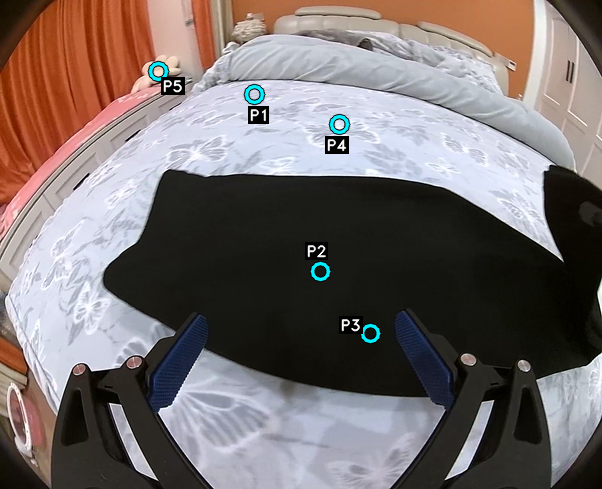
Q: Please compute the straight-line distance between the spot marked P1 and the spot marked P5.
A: About 158.8 centimetres.
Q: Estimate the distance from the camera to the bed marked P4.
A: The camera is 42.6 centimetres from the bed marked P4.
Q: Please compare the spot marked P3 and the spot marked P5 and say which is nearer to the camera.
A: The spot marked P3 is the nearer one.
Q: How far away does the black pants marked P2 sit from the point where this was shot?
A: It's roughly 19.6 centimetres from the lens.
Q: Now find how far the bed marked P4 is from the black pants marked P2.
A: 35.9 centimetres or so.
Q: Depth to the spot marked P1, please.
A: I'd say 61.8 centimetres.
